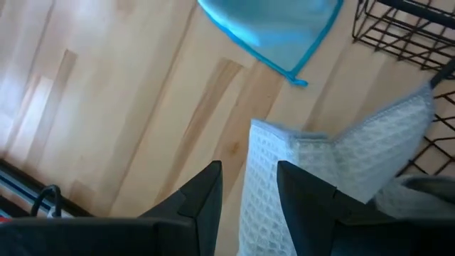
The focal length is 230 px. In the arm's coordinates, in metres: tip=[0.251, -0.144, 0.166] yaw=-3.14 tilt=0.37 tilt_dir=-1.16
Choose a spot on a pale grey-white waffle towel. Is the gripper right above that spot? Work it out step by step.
Pale grey-white waffle towel: at (320, 163)
Spot straight below the gripper: (260, 143)
Offset right in the picture: about 0.038 m
Offset up in the picture: about -0.001 m
Picture right, in the arm's axes = (cos(yaw), sin(yaw)) = (cos(-3.14), sin(-3.14)) = (-1.000, -0.002)
Picture up, in the arm's axes = (-sin(yaw), cos(yaw)) = (0.002, -1.000)
Move = offset right * picture right + offset up * picture up = 0.038 * (-1.000, -0.002) + (-0.001) * (0.002, -1.000) = (-0.038, 0.001) m
New position = tip + move = (0.251, -0.144) + (-0.038, 0.001) = (0.213, -0.143) m
Length of the move = sqrt((-0.038)^2 + 0.001^2) = 0.038 m
Lined up (within 0.02 m)? 0.038 >= 0.02, so no
